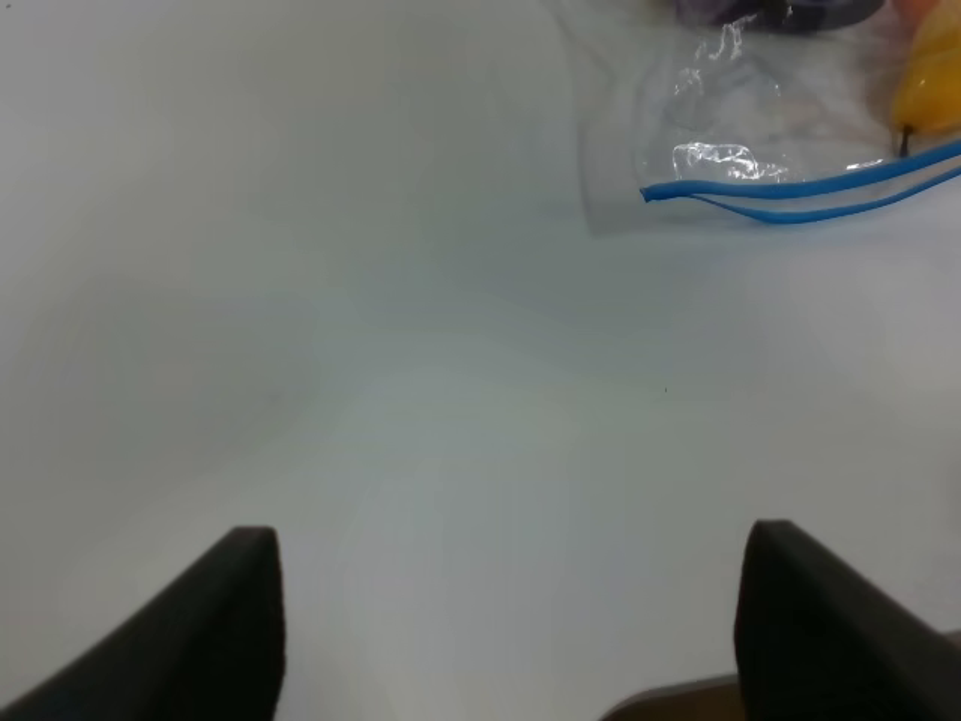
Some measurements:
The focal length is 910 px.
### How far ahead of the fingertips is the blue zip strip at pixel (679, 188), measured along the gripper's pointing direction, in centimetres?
Only counting the approach direction, the blue zip strip at pixel (679, 188) is forward of the fingertip plane by 37.8 centimetres.

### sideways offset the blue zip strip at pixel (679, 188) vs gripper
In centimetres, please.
To line the gripper up with the blue zip strip at pixel (679, 188), it needs to move 9.9 centimetres right.

